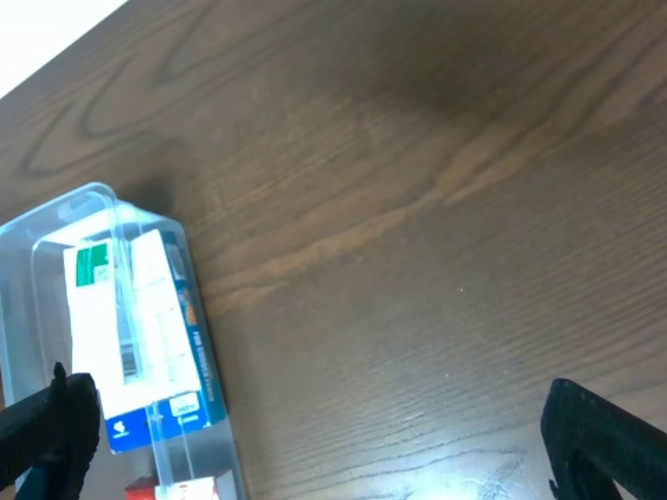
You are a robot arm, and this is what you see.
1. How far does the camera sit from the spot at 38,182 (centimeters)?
Looks like 47 cm.
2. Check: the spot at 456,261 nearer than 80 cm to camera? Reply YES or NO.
YES.
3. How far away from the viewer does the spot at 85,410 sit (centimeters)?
9 cm or so.
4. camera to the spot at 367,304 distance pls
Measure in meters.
It's 0.35 m away.
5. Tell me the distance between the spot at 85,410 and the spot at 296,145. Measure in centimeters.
32 cm
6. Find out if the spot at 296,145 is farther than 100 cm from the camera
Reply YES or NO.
NO.
